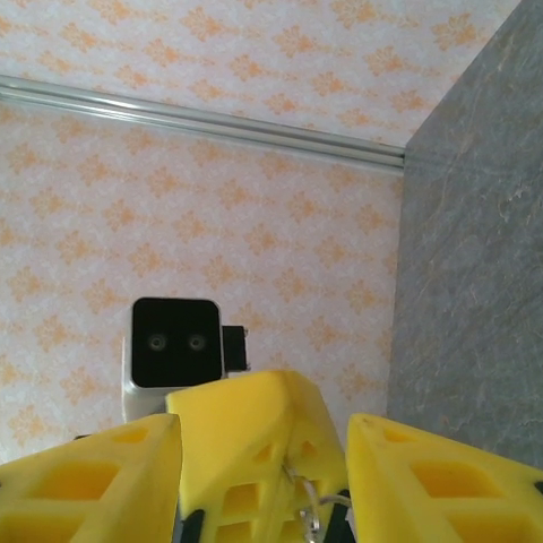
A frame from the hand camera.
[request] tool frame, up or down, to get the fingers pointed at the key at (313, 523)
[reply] down
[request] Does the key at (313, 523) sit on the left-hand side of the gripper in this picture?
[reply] nope
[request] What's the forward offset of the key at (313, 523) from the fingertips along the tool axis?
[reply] 9 mm
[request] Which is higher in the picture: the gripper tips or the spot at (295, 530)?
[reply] the gripper tips
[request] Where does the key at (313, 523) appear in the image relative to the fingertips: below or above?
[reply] below
